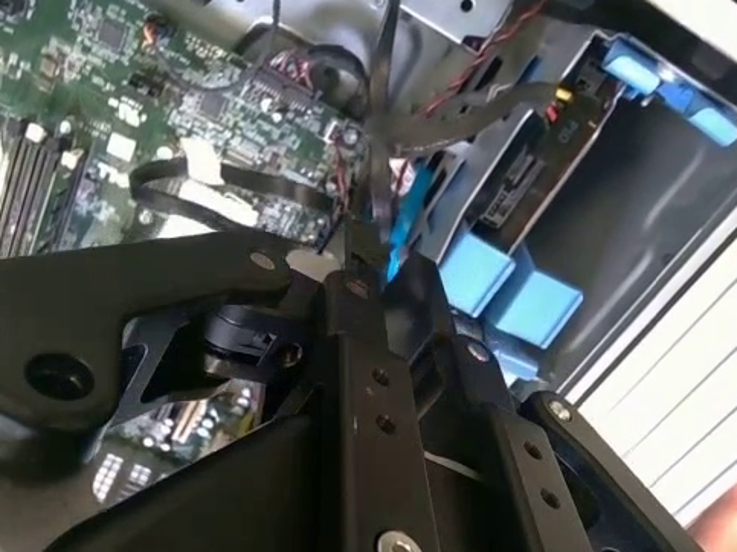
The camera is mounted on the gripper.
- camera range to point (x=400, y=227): 252 mm
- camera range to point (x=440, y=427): 108 mm
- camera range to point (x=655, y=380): 427 mm
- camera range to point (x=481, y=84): 269 mm
